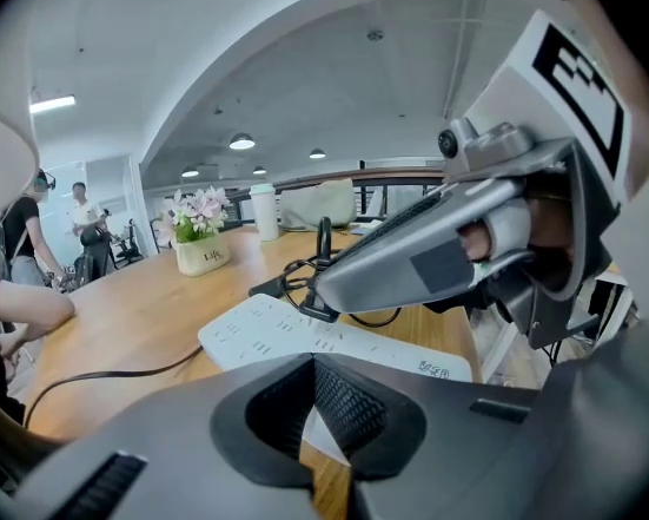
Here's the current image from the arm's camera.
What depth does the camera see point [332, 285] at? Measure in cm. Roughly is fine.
9 centimeters.
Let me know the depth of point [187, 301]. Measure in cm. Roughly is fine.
25 centimeters.
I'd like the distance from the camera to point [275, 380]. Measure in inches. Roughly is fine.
3 inches.
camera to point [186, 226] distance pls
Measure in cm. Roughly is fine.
30 centimeters.
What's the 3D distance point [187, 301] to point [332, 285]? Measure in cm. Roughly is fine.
29 centimeters.
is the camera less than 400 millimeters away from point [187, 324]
Yes.
